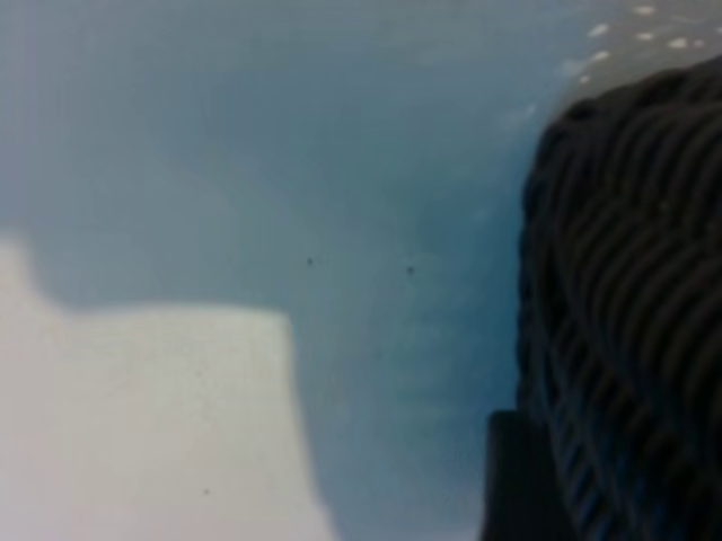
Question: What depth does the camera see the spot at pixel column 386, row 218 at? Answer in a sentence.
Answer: The distance from the camera to the spot at pixel column 386, row 218 comes out to 13.6cm.

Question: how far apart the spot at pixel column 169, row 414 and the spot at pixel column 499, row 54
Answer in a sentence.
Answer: In the real scene, the spot at pixel column 169, row 414 and the spot at pixel column 499, row 54 are separated by 11.2cm, point to point.

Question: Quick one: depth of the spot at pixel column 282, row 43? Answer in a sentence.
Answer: The estimated depth of the spot at pixel column 282, row 43 from the camera is 10.9cm.

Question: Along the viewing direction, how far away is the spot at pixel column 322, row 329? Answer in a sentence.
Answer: From the lens, the spot at pixel column 322, row 329 is about 14.5cm away.

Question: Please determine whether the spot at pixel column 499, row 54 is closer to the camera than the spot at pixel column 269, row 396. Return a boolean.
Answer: True

